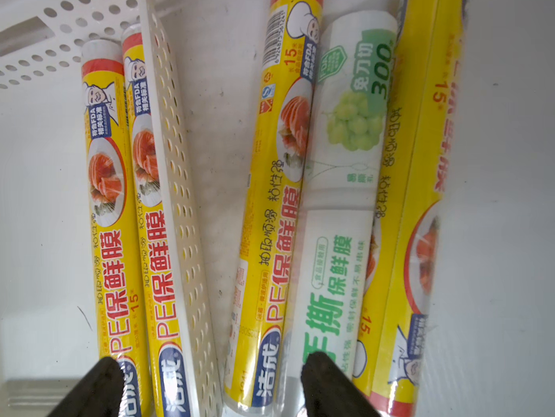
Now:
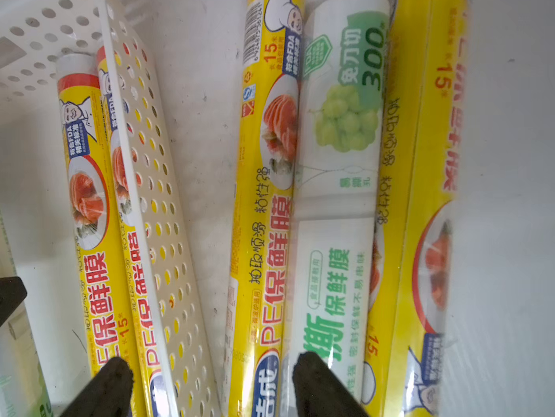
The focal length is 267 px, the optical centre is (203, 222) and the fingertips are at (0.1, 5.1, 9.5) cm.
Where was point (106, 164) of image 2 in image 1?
[126, 147]
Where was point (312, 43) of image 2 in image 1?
[329, 52]
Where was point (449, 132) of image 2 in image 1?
[442, 141]
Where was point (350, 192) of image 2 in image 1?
[355, 187]
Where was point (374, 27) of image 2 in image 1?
[384, 43]
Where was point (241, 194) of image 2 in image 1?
[256, 183]
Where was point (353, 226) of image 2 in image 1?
[356, 216]
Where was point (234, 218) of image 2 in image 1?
[247, 205]
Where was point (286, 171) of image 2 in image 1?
[297, 165]
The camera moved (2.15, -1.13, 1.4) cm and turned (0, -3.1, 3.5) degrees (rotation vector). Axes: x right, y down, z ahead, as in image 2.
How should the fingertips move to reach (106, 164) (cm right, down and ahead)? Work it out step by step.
In image 1: (126, 147)
Lens distortion: small
Without the rotation = (126, 147) rotated by (0, 3.1, -3.5) degrees = (137, 152)
Disparity in x = 137 - 106 = 31 px
Pixels from centre = 137 - 203 = -66 px
Depth = (focal length × move right - pixels from centre × move ahead) / disparity = (267 × 2.15 - (-66) × 1.4) / 31 = (574.05 - (-92.4)) / 31 = 666.45 / 31 = 21.5 cm
Right of the camera ≈ -7.8 cm
Down from the camera ≈ -4.4 cm
From the fingertips = (right, down, depth) - fingertips = (-7.8, -4.4, 21.5) - (0.1, 5.1, 9.5) = (-7.9, -9.5, 12.0) cm
Would closing now pinch that exact spot? no
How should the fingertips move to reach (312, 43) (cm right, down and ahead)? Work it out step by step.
In image 1: (329, 52)
Lens distortion: small
Without the rotation = (329, 52) rotated by (0, 3.1, -3.5) degrees = (336, 39)
Disparity in x = 336 - 312 = 24 px
Pixels from centre = 336 - 203 = 133 px
Depth = (focal length × move right - pixels from centre × move ahead) / disparity = (267 × 2.15 - 133 × 1.4) / 24 = (574.05 - 186.2) / 24 = 387.85 / 24 = 16.2 cm
Right of the camera ≈ 6.6 cm
Down from the camera ≈ -10.2 cm
From the fingertips = (right, down, depth) - fingertips = (6.6, -10.2, 16.2) - (0.1, 5.1, 9.5) = (6.5, -15.3, 6.7) cm
Would closing now pinch that exact spot? no
